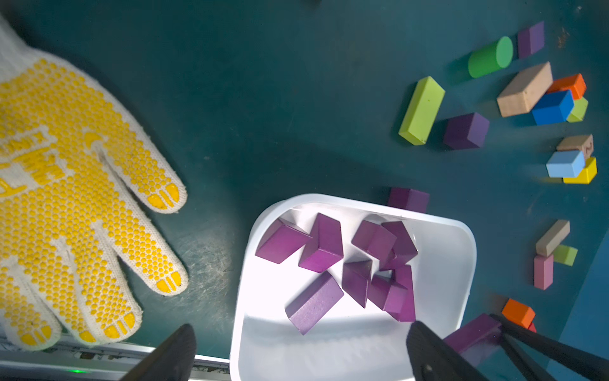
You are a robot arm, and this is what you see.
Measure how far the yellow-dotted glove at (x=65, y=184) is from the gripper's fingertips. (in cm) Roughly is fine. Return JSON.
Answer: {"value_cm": 18}
